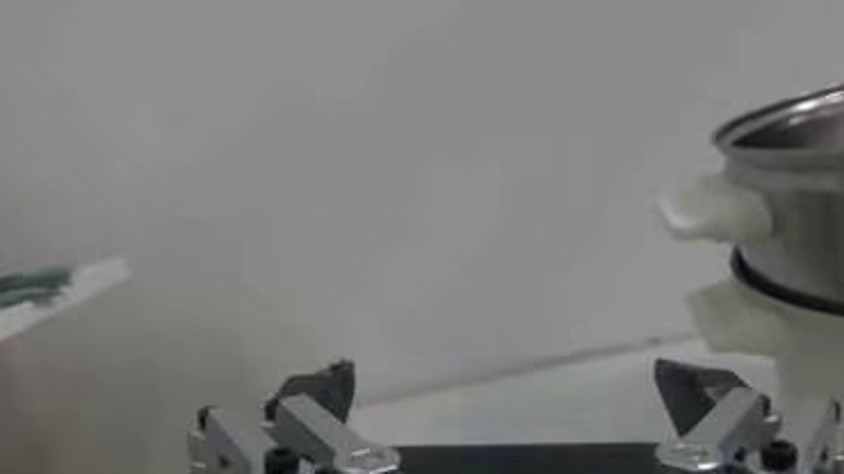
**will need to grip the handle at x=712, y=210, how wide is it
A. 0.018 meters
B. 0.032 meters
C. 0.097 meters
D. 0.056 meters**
D

